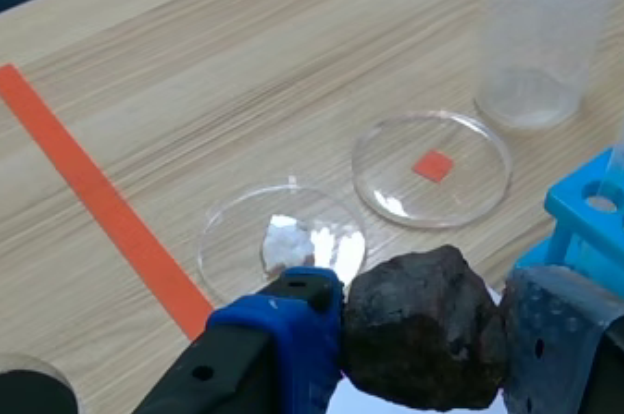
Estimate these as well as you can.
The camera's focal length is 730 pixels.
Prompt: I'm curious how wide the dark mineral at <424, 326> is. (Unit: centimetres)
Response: That'd be about 3.2 cm.

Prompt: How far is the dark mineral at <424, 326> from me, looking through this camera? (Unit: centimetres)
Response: Somewhere near 12.9 cm.

